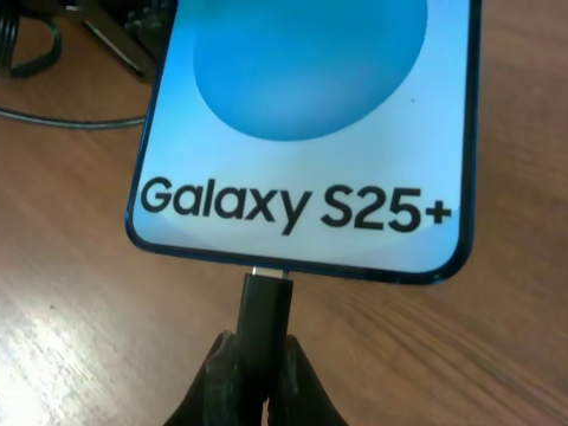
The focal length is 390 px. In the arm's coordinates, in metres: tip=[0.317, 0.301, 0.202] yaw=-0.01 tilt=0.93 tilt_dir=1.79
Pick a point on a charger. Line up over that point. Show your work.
Charger: at (269, 310)
Going straight down, the gripper lands at: (264, 352)
Error right in the image ~ 0.005 m
Error up in the image ~ 0.007 m
Image right, in the arm's axes = (cos(yaw), sin(yaw)) = (cos(-0.01), sin(-0.01)) = (1.000, -0.010)
Image up, in the arm's axes = (-sin(yaw), cos(yaw)) = (0.010, 1.000)
Move = error right * image right + error up * image up = 0.005 * (1.000, -0.010) + 0.007 * (0.010, 1.000) = (0.005, 0.007) m
Goal = tip + move = (0.317, 0.301) + (0.005, 0.007) = (0.322, 0.308) m
Length of the move = sqrt(0.005**2 + 0.007**2) = 0.009 m
Lined up to begin with (within 0.02 m)? 0.009 < 0.02, so yes
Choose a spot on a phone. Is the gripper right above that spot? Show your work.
Phone: at (303, 130)
Going straight down, the gripper lands at: (264, 352)
Error right in the image ~ 0.017 m
Error up in the image ~ 0.042 m
Image right, in the arm's axes = (cos(yaw), sin(yaw)) = (cos(-0.01), sin(-0.01)) = (1.000, -0.010)
Image up, in the arm's axes = (-sin(yaw), cos(yaw)) = (0.010, 1.000)
Move = error right * image right + error up * image up = 0.017 * (1.000, -0.010) + 0.042 * (0.010, 1.000) = (0.017, 0.042) m
Goal = tip + move = (0.317, 0.301) + (0.017, 0.042) = (0.334, 0.343) m
Length of the move = sqrt(0.017**2 + 0.042**2) = 0.045 m
Lined up (within 0.02 m)? 0.045 >= 0.02, so no
